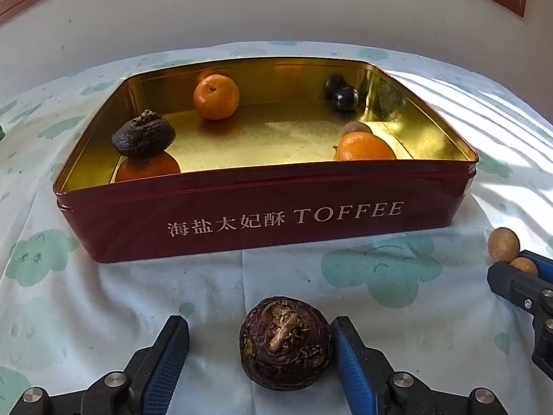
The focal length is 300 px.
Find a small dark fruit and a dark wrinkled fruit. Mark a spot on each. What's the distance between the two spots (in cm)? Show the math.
Small dark fruit: at (345, 98), depth ≈ 24.7 cm
Dark wrinkled fruit: at (286, 349), depth ≈ 10.0 cm
Offset in the image plane ≈ 19.0 cm
Depth offset = 24.7 − 10.0 = 14.7 cm
Total distance = √(offset in the image plane² + depth offset²) = √(19.0² + 14.7²) = 24.0 cm
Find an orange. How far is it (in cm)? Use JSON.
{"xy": [217, 95], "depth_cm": 22.3}
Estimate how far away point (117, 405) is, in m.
0.065
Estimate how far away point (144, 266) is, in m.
0.150
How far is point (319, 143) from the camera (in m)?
0.221
